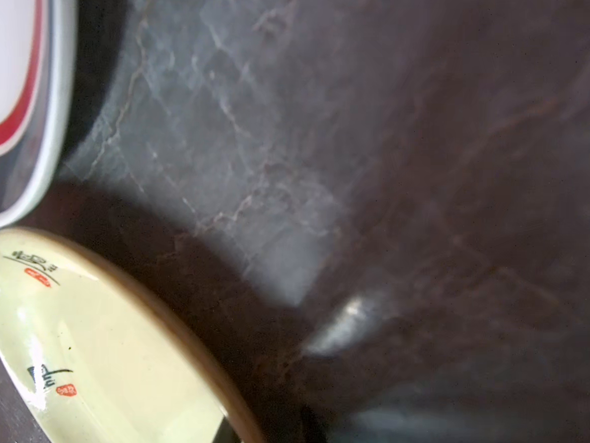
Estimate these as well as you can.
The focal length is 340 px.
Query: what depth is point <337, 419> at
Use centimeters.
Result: 8.8 centimeters
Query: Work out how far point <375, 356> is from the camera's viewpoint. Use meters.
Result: 0.075 meters
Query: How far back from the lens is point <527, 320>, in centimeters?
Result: 5.9 centimeters
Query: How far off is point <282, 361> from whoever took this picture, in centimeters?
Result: 8.9 centimeters
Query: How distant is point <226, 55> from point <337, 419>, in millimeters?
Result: 84 millimeters
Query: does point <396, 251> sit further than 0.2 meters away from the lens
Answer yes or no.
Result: No
